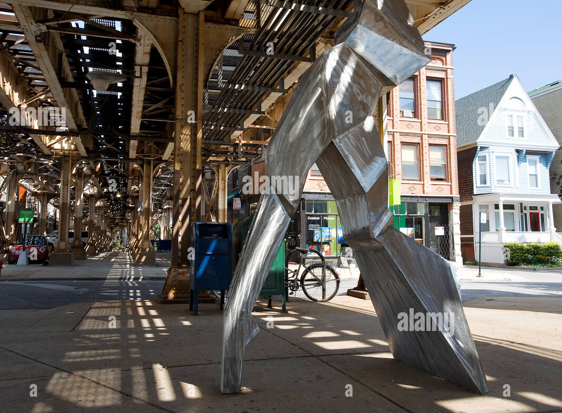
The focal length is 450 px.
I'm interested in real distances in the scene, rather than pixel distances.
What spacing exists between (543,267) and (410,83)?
1388 cm

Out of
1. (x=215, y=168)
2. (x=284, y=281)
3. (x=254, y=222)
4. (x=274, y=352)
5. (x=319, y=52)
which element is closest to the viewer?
(x=254, y=222)

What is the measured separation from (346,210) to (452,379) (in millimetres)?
1806

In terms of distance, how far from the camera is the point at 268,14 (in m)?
9.83

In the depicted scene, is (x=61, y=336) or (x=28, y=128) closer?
(x=61, y=336)

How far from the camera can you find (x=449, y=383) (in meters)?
4.07

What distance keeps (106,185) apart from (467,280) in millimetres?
32931

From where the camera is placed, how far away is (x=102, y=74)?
37.5 ft

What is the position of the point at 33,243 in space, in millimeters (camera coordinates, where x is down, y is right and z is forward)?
(2021, -13565, 24093)

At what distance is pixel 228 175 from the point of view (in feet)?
127

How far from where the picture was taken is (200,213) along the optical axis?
10.3 m

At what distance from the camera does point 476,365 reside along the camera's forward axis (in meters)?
3.83

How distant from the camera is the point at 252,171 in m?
30.2

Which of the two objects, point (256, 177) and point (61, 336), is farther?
point (256, 177)

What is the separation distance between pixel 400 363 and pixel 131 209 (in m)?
52.9

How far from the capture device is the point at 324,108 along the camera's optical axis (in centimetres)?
409

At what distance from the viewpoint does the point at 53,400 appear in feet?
11.5

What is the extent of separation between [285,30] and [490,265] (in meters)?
25.4

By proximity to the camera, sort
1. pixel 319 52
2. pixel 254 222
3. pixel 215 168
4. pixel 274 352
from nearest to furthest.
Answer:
1. pixel 254 222
2. pixel 274 352
3. pixel 319 52
4. pixel 215 168

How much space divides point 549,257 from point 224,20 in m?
26.5

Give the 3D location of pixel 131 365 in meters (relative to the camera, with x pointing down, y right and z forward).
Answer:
(1.65, -1.56, 4.57)

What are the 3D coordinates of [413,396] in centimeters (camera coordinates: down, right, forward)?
(156, 109, 367)
